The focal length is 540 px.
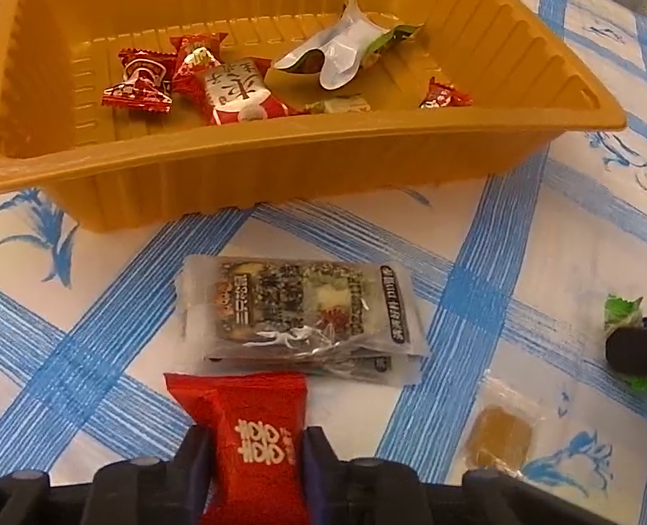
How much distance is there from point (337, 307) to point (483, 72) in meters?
0.188

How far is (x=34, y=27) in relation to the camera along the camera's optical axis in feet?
0.727

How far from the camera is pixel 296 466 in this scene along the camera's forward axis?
135 millimetres

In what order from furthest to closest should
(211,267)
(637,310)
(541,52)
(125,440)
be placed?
(541,52) → (637,310) → (211,267) → (125,440)

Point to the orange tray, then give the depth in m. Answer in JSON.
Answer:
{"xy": [287, 176], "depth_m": 0.213}

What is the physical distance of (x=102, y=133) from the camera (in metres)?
0.244

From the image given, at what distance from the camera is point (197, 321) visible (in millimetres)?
173

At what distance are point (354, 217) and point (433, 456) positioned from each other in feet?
0.359

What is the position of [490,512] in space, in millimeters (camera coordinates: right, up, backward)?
(29, -40, -79)

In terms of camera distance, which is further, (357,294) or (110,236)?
(110,236)

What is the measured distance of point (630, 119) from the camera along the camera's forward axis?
1.137 ft

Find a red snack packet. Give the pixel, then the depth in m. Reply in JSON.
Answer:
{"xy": [251, 414], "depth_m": 0.145}

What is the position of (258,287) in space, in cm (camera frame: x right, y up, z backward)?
(-2.2, -0.8, -18.2)

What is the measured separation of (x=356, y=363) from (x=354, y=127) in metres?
0.079

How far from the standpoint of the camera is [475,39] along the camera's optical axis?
292 millimetres

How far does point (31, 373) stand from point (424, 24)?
1.010ft

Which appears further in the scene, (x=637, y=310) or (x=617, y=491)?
(x=637, y=310)

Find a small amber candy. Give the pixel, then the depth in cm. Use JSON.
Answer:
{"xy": [500, 435], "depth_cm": 17.6}

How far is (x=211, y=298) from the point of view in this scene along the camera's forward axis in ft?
0.584

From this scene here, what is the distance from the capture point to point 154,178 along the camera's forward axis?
183mm

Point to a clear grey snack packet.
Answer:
(302, 311)
